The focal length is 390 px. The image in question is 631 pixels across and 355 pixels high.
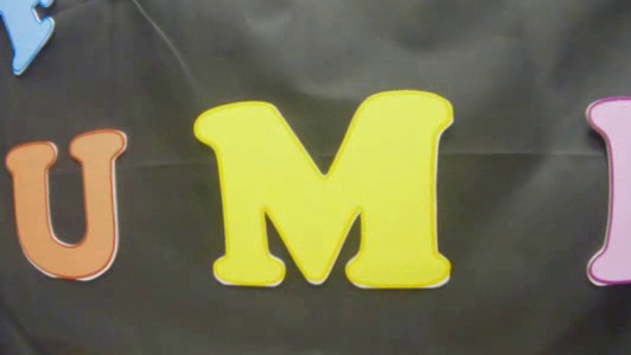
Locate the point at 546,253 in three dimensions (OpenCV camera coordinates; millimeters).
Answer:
(332, 105, 456)

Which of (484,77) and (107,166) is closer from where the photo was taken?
(484,77)

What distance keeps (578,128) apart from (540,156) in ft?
0.270

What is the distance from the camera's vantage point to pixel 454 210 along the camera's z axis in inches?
19.04

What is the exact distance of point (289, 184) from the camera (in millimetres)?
520

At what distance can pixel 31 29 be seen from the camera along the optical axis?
1.936 ft

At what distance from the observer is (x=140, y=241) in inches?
22.44

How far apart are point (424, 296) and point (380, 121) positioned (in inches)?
11.07

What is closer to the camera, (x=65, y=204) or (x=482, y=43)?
(x=482, y=43)

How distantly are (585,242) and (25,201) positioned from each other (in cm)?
99.5

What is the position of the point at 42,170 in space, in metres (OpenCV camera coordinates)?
(-0.524, -0.039, 0.595)

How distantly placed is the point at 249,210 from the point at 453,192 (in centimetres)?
28.7

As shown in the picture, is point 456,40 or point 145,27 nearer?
point 456,40

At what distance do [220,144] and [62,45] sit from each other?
43.2cm

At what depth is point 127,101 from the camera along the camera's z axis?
56.4cm

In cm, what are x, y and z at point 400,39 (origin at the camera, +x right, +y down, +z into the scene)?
(12.0, -21.9, 48.6)

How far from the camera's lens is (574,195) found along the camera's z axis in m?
0.442

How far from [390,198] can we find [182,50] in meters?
0.402

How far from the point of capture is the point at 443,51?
477mm

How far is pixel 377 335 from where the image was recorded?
516mm

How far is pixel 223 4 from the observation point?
0.523 m
